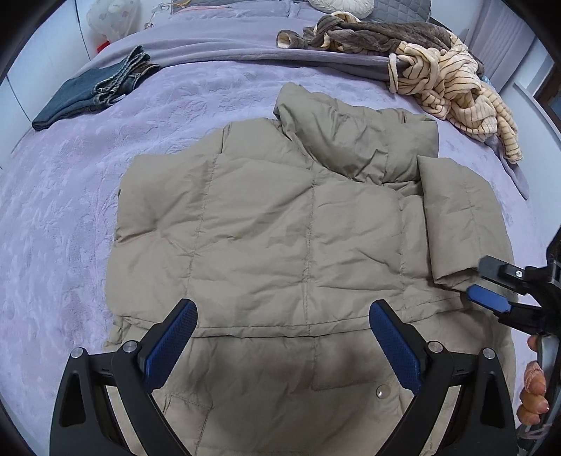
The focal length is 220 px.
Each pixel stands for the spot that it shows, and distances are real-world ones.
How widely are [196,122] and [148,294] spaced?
24.4 centimetres

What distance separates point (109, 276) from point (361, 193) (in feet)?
0.847

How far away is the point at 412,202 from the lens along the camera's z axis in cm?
21.1

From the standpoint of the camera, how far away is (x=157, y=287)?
15.7cm

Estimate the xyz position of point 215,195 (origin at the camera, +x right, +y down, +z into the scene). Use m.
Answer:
(-0.059, -0.039, 0.183)

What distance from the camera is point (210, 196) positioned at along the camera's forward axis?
18.2 cm

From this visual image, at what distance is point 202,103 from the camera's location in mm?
279

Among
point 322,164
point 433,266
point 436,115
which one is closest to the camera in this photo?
point 433,266

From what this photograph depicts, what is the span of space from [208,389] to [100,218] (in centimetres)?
22.0

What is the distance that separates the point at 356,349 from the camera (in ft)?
0.525

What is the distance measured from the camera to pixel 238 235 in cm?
17.9

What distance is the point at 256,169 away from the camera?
197 mm

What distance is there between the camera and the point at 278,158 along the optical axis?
0.214m

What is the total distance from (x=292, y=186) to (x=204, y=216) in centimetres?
8.5

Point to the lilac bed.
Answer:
(63, 218)

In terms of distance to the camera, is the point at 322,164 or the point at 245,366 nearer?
the point at 245,366

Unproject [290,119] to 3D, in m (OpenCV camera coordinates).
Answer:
(0.009, -0.139, 0.224)

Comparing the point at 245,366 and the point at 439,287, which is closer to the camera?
the point at 245,366
